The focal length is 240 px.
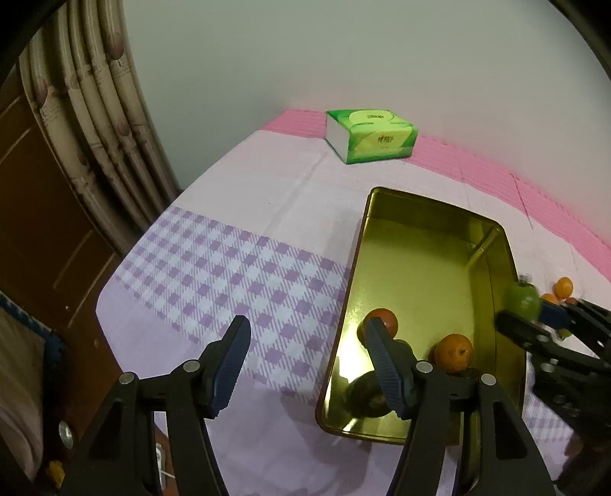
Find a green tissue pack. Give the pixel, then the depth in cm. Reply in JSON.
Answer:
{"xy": [370, 136], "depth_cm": 30.9}

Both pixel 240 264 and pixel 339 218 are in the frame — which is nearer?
pixel 240 264

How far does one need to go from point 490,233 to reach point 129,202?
3.657 feet

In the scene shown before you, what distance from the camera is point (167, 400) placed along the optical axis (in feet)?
0.179

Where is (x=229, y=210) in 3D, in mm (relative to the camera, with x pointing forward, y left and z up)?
(290, 100, 62)

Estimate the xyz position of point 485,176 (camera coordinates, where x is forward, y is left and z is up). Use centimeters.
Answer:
(34.6, -35.6, 16.3)

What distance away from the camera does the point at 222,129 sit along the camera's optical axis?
0.636m

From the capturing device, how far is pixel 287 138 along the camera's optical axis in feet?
1.321

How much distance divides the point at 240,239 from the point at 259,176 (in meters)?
0.122

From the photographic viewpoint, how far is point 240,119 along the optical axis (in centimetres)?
58.5

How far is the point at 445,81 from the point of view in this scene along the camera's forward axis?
30.6cm

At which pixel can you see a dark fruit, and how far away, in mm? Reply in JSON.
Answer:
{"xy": [366, 393], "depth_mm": 143}

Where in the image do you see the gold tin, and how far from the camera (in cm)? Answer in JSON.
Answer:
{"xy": [420, 267], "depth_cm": 23.2}

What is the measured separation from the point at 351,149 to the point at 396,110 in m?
0.219

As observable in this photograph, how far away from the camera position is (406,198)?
23.6 cm

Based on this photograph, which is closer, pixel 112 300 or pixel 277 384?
pixel 277 384

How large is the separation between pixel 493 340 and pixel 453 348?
0.080m

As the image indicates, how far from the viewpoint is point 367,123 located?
1.012 ft

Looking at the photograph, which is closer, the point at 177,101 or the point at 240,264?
the point at 240,264

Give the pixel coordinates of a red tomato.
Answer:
(385, 317)

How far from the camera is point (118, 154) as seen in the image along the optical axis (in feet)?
2.040
